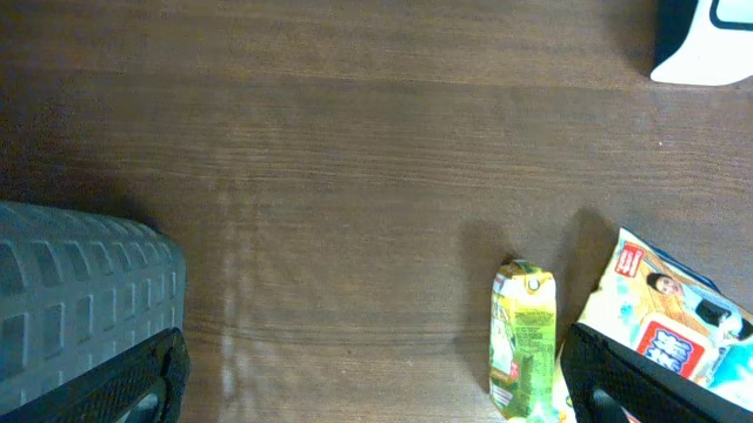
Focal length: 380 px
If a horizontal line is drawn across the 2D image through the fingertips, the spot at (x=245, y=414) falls below it.
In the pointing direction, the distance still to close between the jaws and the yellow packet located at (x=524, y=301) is 7.6 inches.
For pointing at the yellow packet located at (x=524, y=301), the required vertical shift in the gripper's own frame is down.
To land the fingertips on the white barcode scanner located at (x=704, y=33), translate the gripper 11.2 inches right, 2.7 inches up and 11.7 inches forward.
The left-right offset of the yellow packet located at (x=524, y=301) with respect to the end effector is 5.0 inches right.
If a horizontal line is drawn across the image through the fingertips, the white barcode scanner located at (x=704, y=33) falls above it.
